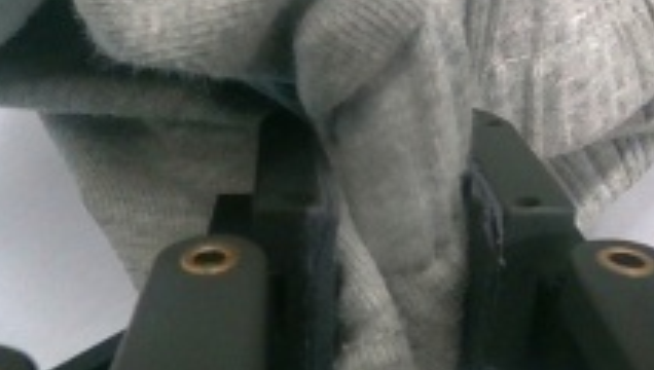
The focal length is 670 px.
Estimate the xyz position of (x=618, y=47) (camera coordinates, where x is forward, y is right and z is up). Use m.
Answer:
(0.137, 0.060, 0.028)

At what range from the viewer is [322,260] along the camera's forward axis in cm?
8.5

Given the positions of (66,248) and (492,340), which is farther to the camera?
(66,248)

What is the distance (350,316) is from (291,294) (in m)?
0.011

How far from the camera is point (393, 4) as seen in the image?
0.266 feet

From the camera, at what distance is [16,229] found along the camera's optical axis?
0.217 m

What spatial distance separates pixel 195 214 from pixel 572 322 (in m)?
0.061

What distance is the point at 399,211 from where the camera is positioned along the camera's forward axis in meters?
0.094

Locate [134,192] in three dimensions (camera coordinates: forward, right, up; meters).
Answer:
(0.111, -0.032, -0.001)

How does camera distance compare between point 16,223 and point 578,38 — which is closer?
point 578,38

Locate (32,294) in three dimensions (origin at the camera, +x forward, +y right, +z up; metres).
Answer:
(0.209, -0.092, -0.034)

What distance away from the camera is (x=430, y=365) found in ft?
0.326

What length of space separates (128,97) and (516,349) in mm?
68

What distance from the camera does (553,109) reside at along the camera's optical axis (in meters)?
0.133

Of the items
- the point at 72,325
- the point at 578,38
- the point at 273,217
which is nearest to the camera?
the point at 273,217

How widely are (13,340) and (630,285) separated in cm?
18.5

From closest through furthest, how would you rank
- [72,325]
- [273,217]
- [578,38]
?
[273,217] < [578,38] < [72,325]

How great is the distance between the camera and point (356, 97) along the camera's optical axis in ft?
0.293

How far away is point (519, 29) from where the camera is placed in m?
0.131

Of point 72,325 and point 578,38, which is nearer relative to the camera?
point 578,38

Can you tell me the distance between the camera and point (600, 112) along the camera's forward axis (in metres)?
0.133

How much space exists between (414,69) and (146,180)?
0.048m
